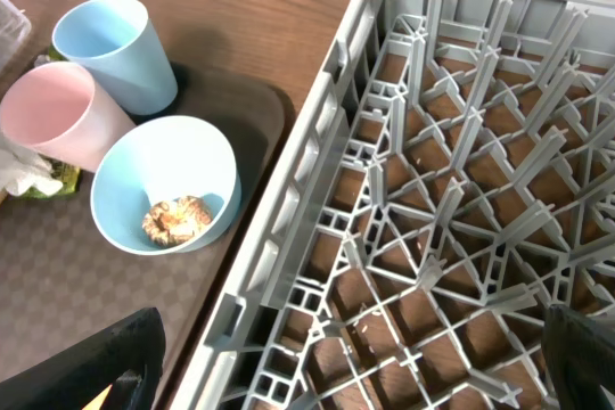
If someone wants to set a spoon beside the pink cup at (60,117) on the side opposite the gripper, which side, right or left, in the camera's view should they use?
left
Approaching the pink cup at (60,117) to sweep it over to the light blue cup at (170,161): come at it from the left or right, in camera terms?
left
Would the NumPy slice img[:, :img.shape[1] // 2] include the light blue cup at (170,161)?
yes
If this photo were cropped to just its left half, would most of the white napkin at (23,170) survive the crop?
yes
